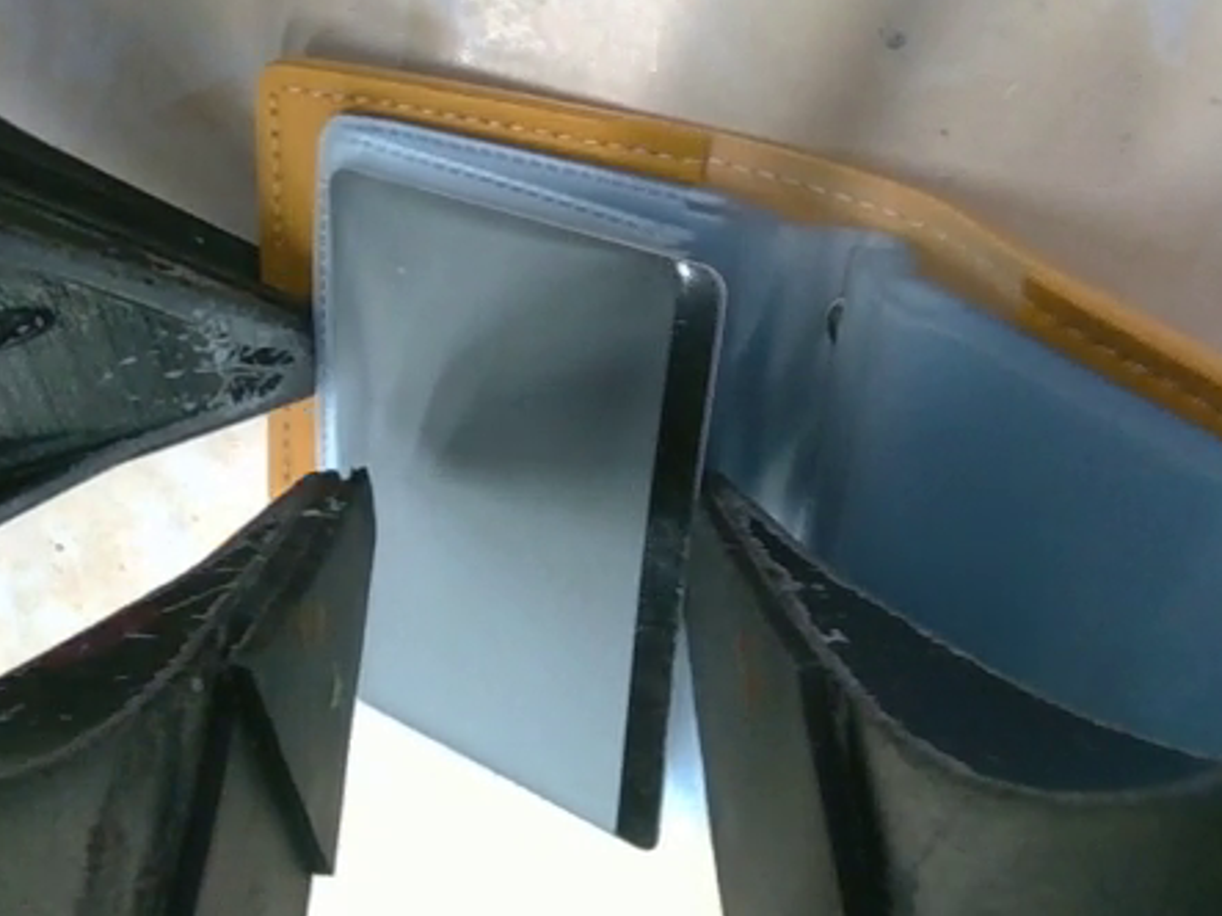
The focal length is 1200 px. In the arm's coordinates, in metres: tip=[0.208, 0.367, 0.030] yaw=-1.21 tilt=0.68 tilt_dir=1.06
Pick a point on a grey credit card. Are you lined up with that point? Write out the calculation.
Grey credit card: pixel (508, 406)
Going straight down, the gripper lands at: (514, 493)
Error right in the picture ≈ 0.000 m
Error up in the picture ≈ 0.013 m
Picture right, in the arm's axes = (cos(yaw), sin(yaw)) = (cos(-1.21), sin(-1.21)) = (0.353, -0.936)
Picture up, in the arm's axes = (-sin(yaw), cos(yaw)) = (0.936, 0.353)
Move = error right × picture right + error up × picture up = 0.000 × (0.353, -0.936) + 0.013 × (0.936, 0.353) = (0.012, 0.005) m
New position = tip + move = (0.208, 0.367) + (0.012, 0.005) = (0.220, 0.372) m
Distance to move = √(0.012² + 0.005²) = 0.013 m
Lined up (within 0.02 m)? 0.013 < 0.02, so yes
